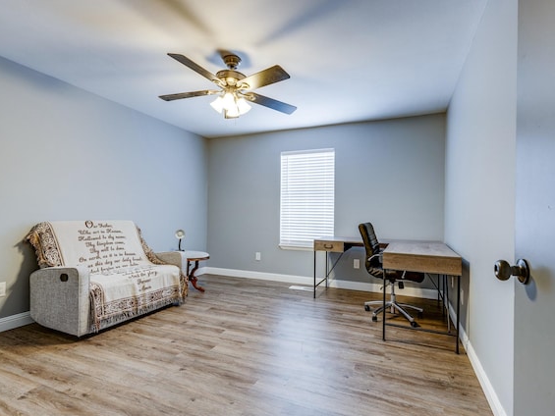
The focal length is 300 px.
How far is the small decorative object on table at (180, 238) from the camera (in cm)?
430.1
